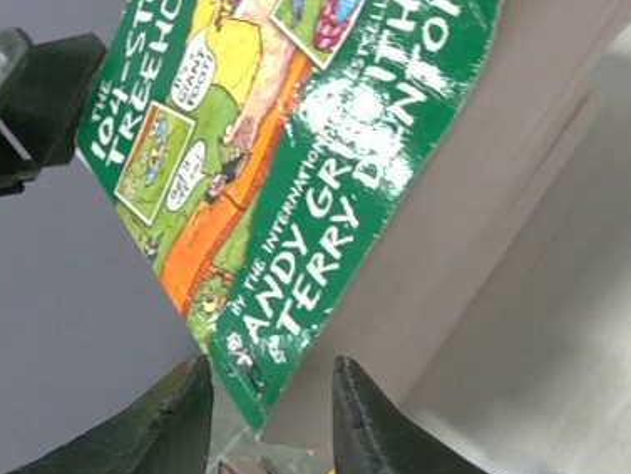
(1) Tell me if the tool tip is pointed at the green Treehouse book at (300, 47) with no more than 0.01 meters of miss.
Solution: no
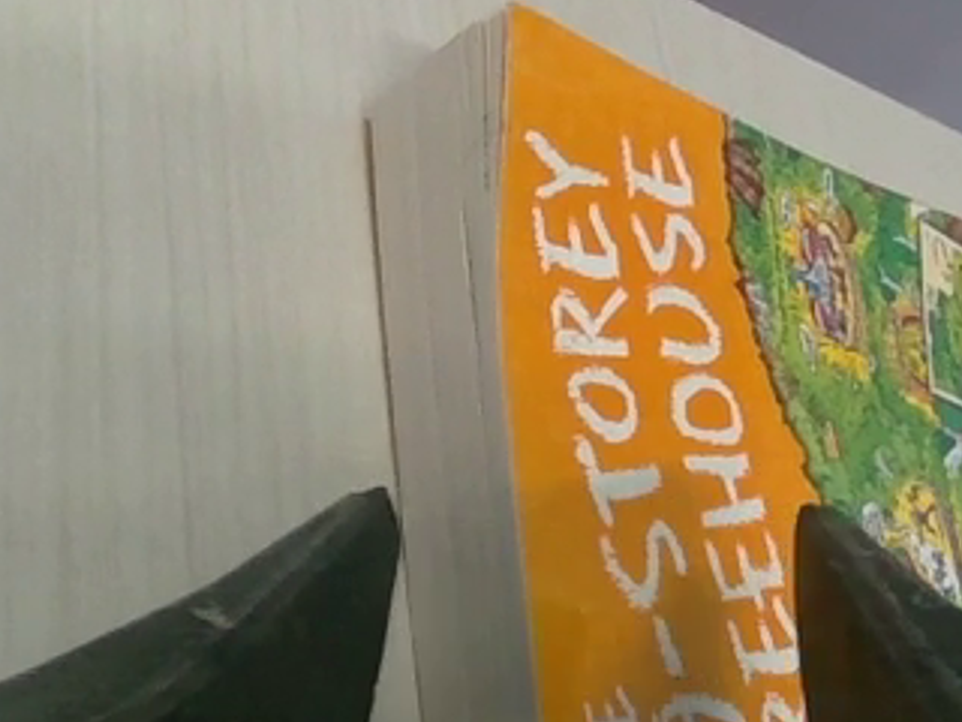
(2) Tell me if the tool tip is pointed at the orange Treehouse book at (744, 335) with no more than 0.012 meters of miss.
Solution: no
